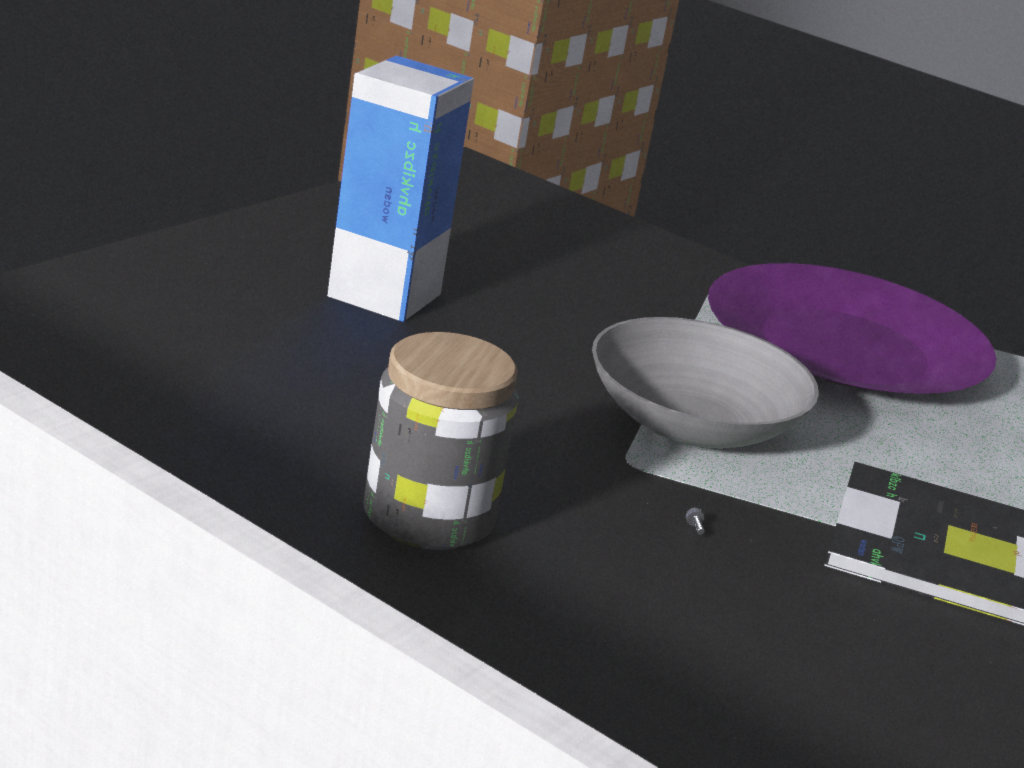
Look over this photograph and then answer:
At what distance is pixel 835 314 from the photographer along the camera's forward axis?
1526 mm

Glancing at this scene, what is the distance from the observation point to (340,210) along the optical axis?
1365mm

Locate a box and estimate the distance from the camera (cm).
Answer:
[399, 186], 133.5 cm

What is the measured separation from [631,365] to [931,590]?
310 mm

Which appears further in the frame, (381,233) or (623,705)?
(381,233)

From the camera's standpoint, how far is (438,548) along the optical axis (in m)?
1.085

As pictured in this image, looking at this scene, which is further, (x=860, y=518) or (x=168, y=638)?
(x=860, y=518)

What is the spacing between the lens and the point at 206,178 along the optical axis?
13.349 ft

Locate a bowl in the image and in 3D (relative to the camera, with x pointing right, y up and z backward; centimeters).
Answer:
[702, 381], at (15.0, 0.2, -134.8)

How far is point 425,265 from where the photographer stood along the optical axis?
1.384m

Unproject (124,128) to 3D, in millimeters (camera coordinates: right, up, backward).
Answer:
(-965, 636, -4277)

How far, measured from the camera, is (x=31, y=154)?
402.6 centimetres

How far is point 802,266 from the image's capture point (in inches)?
61.50

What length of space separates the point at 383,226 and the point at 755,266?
0.371 m

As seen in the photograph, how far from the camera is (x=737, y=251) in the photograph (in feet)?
13.787

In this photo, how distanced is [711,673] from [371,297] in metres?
0.495

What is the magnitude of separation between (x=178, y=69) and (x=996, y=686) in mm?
4035

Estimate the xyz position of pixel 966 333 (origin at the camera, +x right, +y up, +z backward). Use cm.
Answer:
(39.5, 4.4, -149.2)
